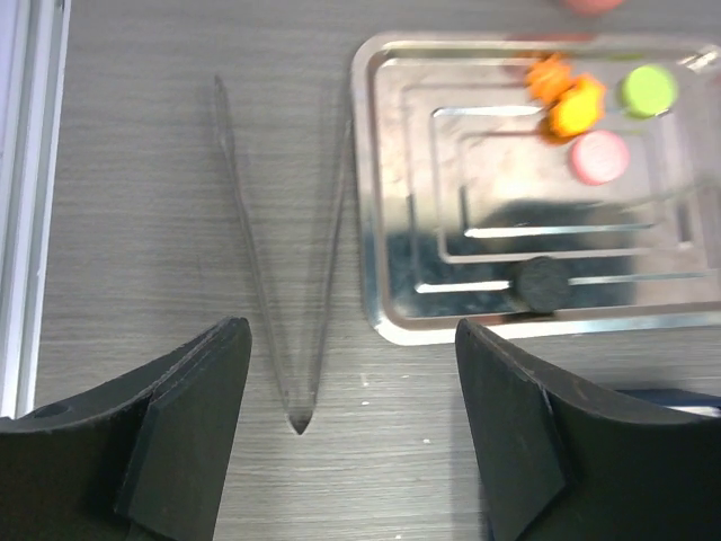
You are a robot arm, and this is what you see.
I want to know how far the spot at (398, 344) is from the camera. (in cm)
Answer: It's about 34.7 centimetres away.
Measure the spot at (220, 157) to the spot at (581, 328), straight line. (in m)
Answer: I'd say 0.322 metres.
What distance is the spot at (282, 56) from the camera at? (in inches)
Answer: Its depth is about 14.5 inches.
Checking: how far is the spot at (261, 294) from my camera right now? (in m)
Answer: The spot at (261, 294) sits about 0.343 metres away.
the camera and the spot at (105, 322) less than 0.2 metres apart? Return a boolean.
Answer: false
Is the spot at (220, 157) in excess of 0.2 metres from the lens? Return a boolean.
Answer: true
